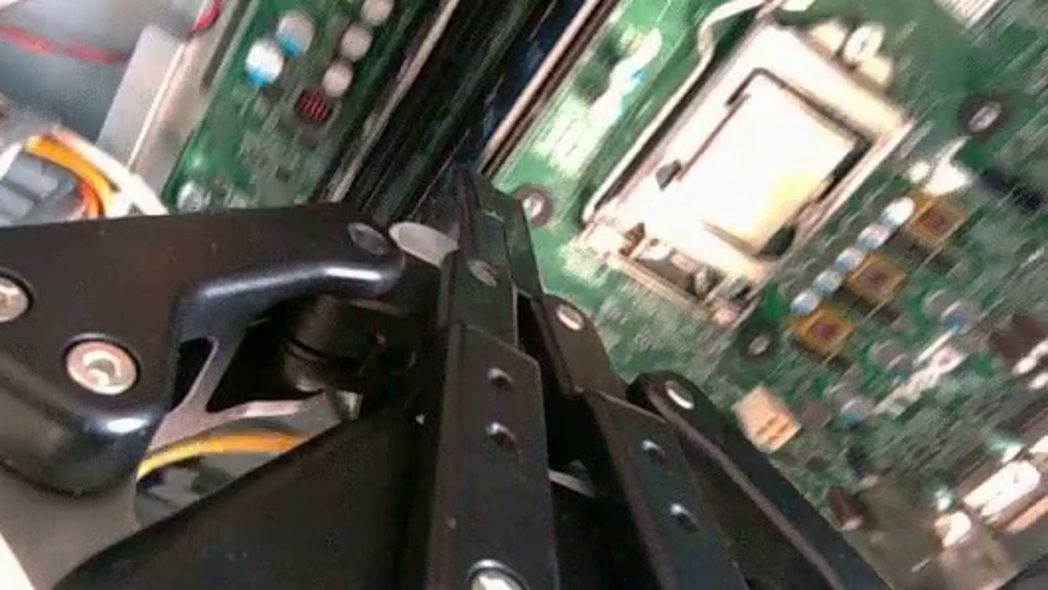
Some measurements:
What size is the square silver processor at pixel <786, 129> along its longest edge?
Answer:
6.7cm.
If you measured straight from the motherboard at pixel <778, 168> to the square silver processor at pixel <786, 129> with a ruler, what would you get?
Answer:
1.0cm.
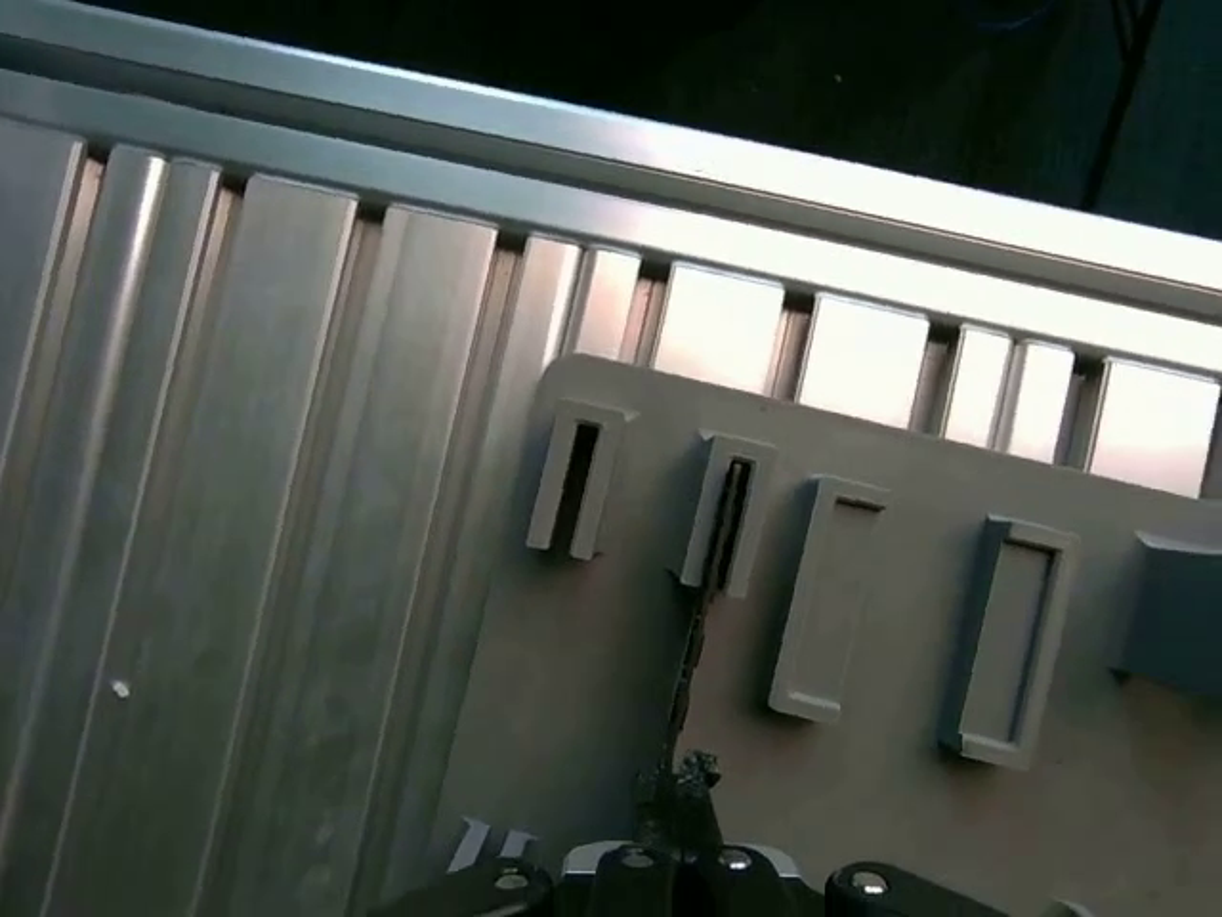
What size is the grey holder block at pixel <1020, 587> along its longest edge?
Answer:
5.9cm.
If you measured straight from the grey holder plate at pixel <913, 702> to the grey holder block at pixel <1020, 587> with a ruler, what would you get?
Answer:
3.9cm.
